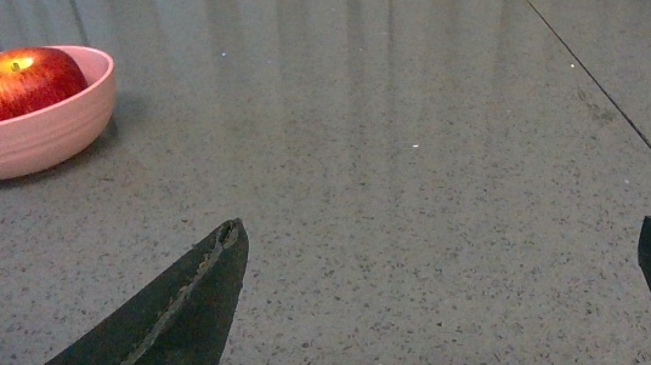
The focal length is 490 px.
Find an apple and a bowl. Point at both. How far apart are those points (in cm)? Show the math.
Apple: at (39, 75), depth ≈ 32.1 cm
Bowl: at (46, 136), depth ≈ 29.6 cm
Offset in the image plane ≈ 4.6 cm
Depth offset = 32.1 − 29.6 = 2.5 cm
Straight-line distance = √(offset in the image plane² + depth offset²) = √(4.6² + 2.5²) = 5.2 cm
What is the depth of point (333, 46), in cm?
52.8
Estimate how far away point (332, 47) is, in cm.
52.4
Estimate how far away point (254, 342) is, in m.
0.214
